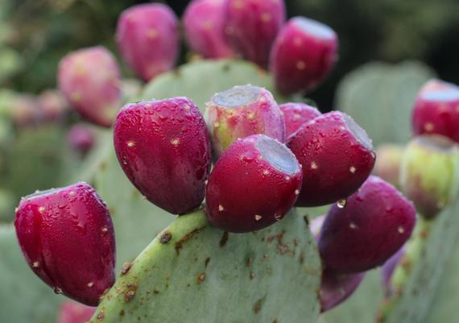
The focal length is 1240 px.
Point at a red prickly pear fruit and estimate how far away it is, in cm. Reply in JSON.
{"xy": [69, 240], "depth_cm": 60.9}
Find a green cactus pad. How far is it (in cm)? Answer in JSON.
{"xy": [219, 276], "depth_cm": 64.1}
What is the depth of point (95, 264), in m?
0.620
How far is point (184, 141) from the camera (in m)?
0.608
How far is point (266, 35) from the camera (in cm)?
91.9
